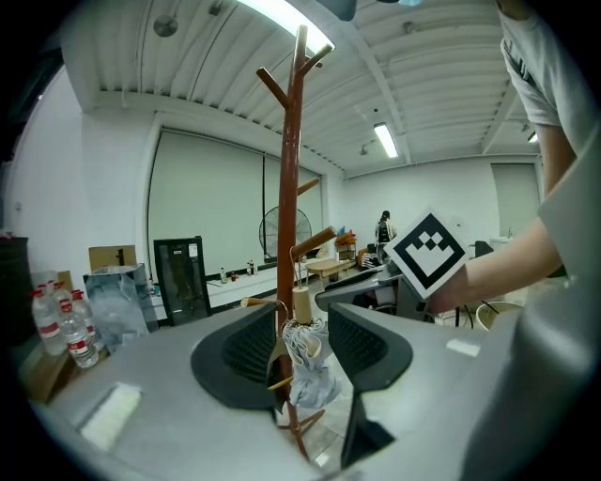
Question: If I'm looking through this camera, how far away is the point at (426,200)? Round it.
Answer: 2.6 meters

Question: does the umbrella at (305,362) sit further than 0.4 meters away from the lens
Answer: nope

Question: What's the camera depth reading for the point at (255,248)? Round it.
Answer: 2.2 meters

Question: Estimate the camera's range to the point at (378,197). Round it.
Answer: 3.3 meters

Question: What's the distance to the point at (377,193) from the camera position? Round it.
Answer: 3.3 meters

